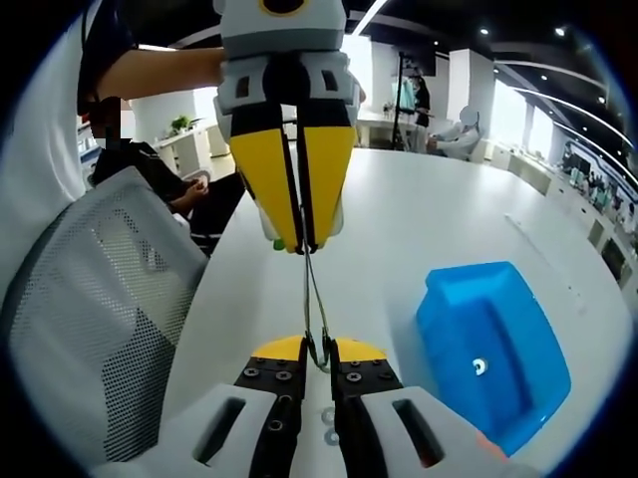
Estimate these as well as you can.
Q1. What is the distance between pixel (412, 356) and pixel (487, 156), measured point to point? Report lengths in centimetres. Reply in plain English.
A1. Measured in 3D, the distance from pixel (412, 356) to pixel (487, 156) is 443 cm.

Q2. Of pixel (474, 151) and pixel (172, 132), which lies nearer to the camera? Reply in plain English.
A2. Looking at pixel (474, 151) and pixel (172, 132), the camera sits closer to pixel (474, 151).

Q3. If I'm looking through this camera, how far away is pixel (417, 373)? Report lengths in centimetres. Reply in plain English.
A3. Seen from the camera, pixel (417, 373) lies at a depth of 14 cm.

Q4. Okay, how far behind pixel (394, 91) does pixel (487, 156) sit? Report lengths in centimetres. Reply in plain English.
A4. Depth-wise, pixel (487, 156) exceeds pixel (394, 91) by 129 cm.

